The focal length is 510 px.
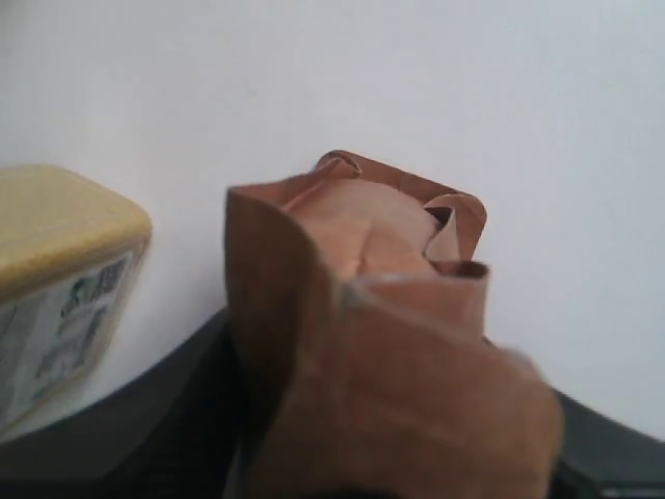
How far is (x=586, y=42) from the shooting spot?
7.16 inches

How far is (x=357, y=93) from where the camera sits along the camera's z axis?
194 mm

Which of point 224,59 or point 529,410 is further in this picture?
point 224,59

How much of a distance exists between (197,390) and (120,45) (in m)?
0.164

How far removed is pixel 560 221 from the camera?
0.645 feet

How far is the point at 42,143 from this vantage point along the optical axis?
0.692ft

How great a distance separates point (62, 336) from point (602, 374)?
20.2 centimetres

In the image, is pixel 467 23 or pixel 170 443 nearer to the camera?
pixel 170 443

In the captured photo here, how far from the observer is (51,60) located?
20.3 centimetres

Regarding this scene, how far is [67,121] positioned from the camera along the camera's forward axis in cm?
20.8

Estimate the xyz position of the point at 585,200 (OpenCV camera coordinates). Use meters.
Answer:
(0.095, -0.011, 0.194)

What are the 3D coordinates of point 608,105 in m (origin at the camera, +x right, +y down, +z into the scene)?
(0.100, -0.044, 0.186)

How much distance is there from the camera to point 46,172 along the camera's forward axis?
0.193m

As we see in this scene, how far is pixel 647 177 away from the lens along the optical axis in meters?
0.190

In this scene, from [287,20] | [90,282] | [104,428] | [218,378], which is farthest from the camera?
[287,20]

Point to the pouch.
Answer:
(384, 343)

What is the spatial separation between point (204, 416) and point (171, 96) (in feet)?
0.488

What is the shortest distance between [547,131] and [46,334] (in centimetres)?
18.3
